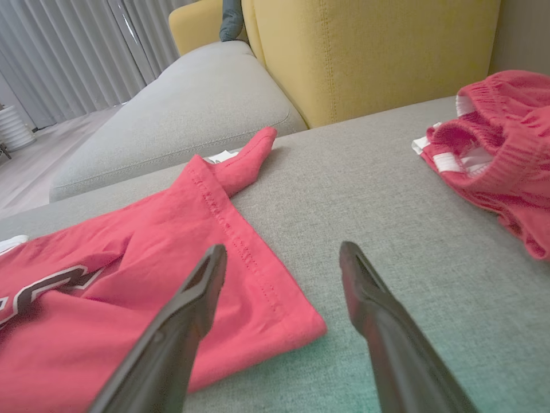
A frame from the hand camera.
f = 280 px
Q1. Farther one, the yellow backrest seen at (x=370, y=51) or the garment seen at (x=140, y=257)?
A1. yellow backrest

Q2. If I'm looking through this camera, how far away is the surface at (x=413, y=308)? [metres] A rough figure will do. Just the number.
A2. 0.13

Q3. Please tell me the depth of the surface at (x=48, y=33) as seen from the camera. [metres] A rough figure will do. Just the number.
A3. 2.99

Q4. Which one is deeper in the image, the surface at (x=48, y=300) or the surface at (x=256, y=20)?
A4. surface at (x=256, y=20)

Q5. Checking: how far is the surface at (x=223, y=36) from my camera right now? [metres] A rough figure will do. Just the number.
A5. 2.11

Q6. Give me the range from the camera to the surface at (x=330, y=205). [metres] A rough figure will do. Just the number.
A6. 0.21

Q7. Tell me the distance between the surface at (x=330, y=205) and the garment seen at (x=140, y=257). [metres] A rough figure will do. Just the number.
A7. 0.13

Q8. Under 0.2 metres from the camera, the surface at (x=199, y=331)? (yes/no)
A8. yes

